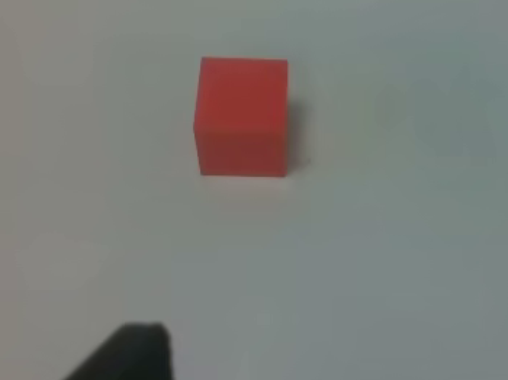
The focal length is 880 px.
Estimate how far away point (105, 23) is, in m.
0.466
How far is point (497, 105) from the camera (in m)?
0.451
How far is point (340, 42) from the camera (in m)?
0.470
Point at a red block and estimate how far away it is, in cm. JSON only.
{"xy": [238, 125], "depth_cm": 38.4}
